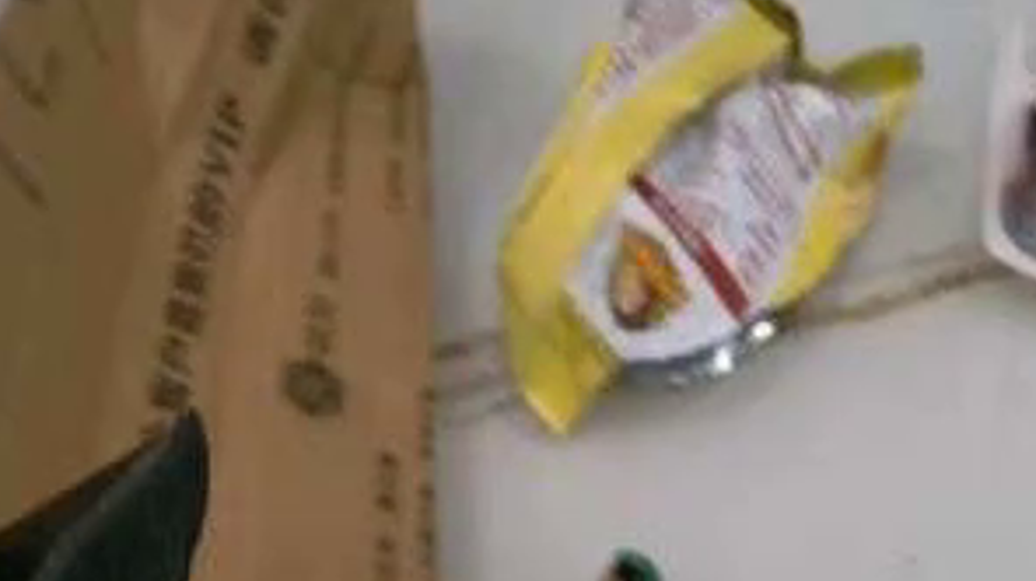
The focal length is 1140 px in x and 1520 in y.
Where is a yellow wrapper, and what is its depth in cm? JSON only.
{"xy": [698, 201], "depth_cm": 22.8}
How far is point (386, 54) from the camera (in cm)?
27.6
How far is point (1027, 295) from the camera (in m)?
0.233
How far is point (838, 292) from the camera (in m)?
0.243
